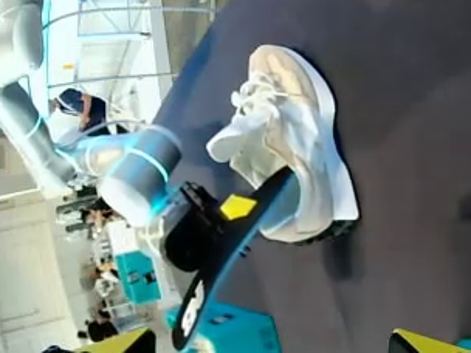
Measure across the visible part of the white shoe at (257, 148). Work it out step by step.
Actual size ≈ 15.4 cm
Opposite edges: (214, 158), (332, 131)
Apparent size = √((332 - 214)² + (158 - 131)²) = 121 px
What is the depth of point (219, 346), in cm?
57.9
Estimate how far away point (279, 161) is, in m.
0.391
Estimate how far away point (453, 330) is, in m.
0.321
